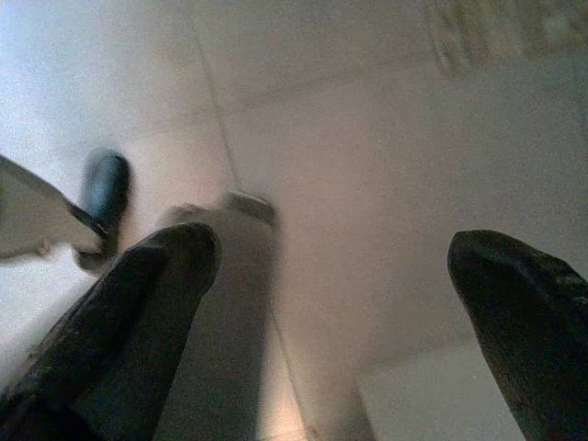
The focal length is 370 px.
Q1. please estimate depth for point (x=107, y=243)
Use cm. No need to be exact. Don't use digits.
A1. Fifty-eight centimetres

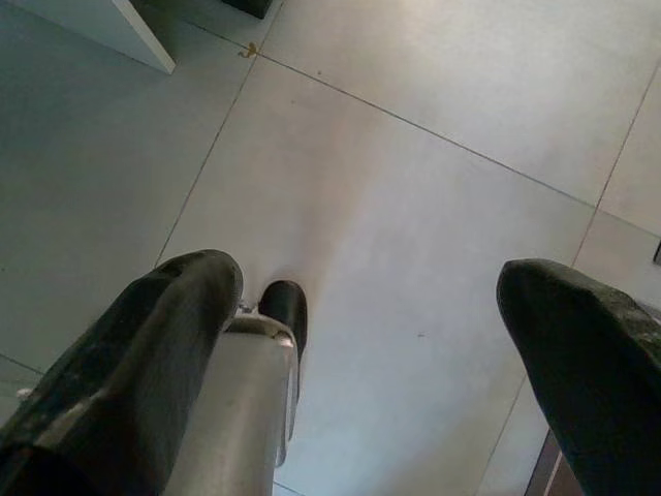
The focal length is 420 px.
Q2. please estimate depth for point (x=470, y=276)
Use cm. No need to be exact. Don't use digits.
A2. Sixty-three centimetres

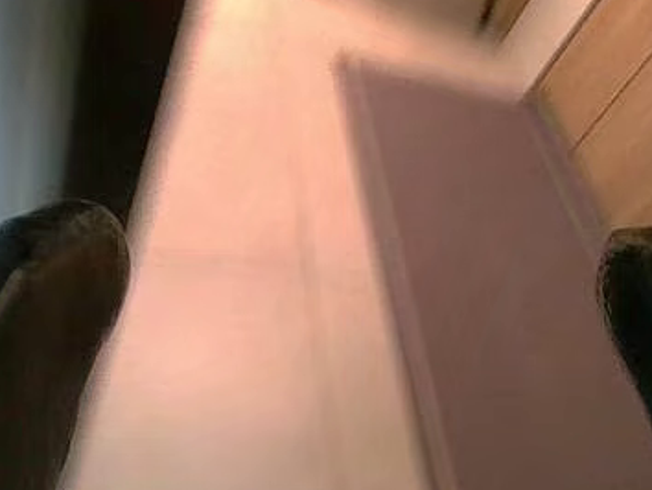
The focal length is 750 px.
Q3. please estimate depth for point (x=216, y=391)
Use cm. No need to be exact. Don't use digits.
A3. Eighty-eight centimetres

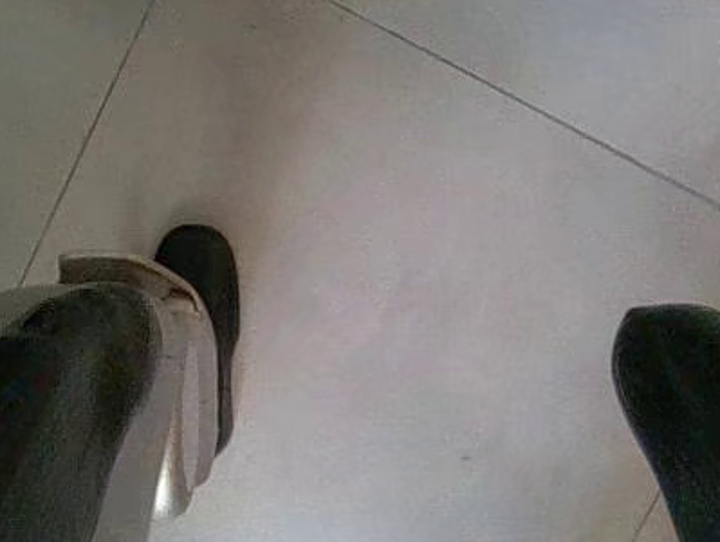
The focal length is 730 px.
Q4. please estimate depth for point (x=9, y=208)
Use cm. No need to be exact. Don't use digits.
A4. Fifty-seven centimetres

